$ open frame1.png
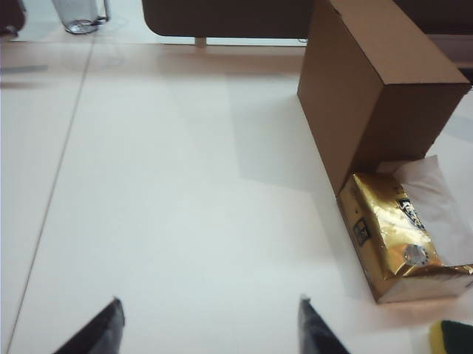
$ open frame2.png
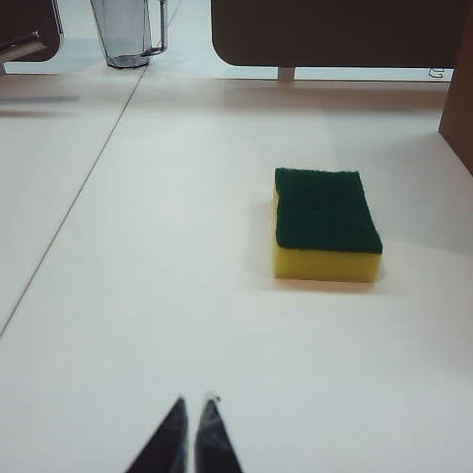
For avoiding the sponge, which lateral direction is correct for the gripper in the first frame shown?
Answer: left
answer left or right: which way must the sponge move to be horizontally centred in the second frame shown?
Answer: left
